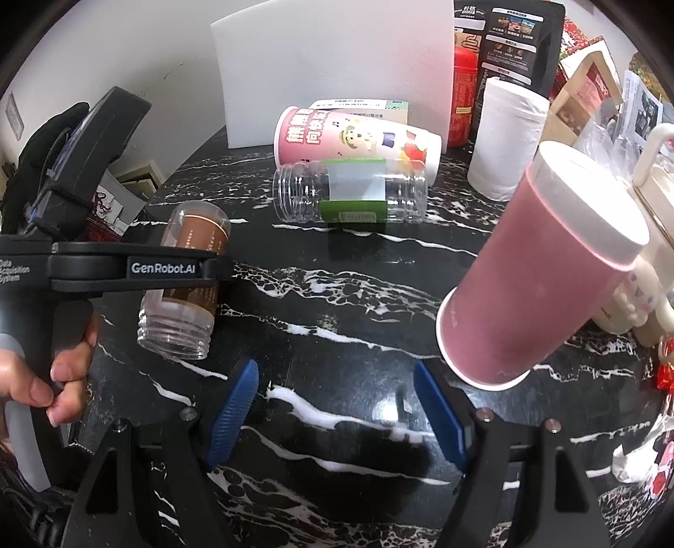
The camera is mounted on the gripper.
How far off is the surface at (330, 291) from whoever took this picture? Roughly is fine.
From the lens, the surface at (330, 291) is about 20 centimeters away.
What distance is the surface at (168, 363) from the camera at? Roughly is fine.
From the look of it, the surface at (168, 363) is 18 centimeters from the camera.
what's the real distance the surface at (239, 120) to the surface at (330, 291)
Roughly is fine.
The estimated distance from the surface at (330, 291) to the surface at (239, 120) is 34 centimeters.
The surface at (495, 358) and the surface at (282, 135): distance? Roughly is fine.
A straight line from the surface at (495, 358) to the surface at (282, 135) would be 26 centimeters long.
